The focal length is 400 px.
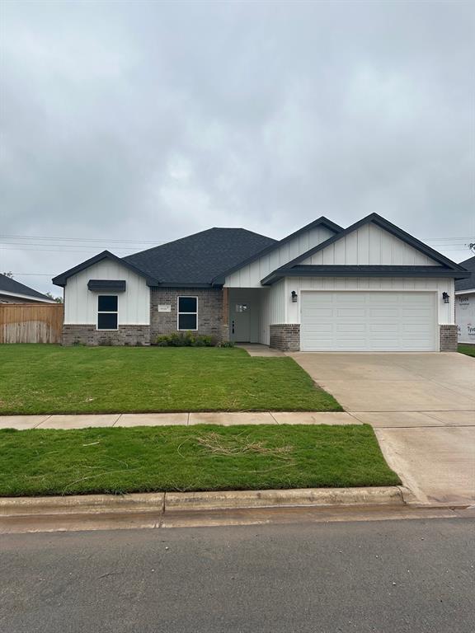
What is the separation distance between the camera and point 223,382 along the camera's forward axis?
973 centimetres

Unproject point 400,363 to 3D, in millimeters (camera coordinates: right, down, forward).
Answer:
(5335, 1526, 13094)

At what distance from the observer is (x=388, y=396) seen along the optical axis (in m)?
9.16

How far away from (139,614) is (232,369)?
854 centimetres

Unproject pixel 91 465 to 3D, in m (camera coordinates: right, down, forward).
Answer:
(-1.83, 1.86, 5.01)

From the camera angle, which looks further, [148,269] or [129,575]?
[148,269]

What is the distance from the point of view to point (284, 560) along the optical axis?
338 cm

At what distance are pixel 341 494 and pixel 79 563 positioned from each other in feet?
9.14

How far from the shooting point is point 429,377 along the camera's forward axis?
11.2m

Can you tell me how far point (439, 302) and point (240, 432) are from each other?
1245 centimetres

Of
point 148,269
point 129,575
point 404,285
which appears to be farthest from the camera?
point 148,269

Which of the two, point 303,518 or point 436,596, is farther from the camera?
point 303,518

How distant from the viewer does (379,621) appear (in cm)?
266

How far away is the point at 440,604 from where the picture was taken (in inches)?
112

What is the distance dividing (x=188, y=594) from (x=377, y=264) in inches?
583

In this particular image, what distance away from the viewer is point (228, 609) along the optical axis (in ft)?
9.07

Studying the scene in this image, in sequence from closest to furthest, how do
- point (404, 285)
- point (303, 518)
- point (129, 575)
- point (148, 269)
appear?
1. point (129, 575)
2. point (303, 518)
3. point (404, 285)
4. point (148, 269)

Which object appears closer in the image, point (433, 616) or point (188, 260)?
point (433, 616)

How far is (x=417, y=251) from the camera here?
16188 mm

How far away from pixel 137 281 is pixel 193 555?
1569 centimetres

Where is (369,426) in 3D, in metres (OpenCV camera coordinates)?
(2.24, 1.88, 6.82)

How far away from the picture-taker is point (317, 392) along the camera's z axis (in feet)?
30.3

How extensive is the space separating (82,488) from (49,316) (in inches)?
625
